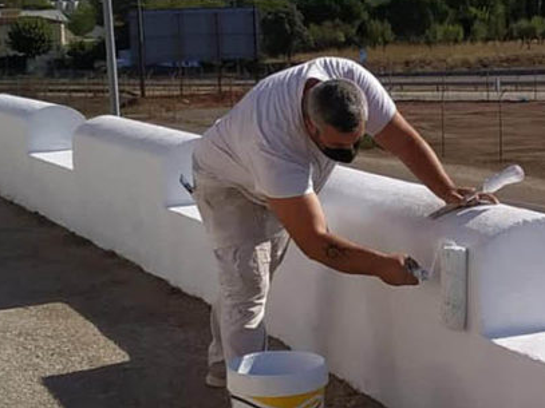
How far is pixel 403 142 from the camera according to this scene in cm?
612

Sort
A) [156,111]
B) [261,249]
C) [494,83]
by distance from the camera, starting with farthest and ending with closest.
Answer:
[494,83] > [156,111] > [261,249]

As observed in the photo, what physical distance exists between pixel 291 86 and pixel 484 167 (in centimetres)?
2184

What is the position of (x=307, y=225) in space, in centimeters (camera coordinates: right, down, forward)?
(13, 8, 566)

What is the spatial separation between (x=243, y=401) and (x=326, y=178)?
45.8 inches

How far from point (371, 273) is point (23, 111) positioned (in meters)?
9.21

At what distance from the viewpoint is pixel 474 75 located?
7185cm

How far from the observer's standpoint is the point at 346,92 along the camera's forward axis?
5.58 metres

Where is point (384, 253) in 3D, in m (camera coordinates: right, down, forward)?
(0.46, 0.20, 6.10)

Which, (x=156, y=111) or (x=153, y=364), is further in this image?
(x=156, y=111)

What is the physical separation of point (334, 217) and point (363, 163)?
66.5ft

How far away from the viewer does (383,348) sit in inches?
259

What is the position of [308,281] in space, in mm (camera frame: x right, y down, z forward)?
(180, 383, 7375)

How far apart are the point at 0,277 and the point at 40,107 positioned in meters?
4.04

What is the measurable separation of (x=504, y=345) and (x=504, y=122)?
3575 cm

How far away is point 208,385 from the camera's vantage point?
282 inches

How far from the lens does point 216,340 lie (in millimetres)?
7090

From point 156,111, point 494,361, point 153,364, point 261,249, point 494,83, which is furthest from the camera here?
point 494,83

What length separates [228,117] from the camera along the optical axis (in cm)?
620

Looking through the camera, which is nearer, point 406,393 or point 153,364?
point 406,393

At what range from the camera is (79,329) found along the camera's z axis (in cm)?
863

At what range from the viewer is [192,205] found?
31.7 feet
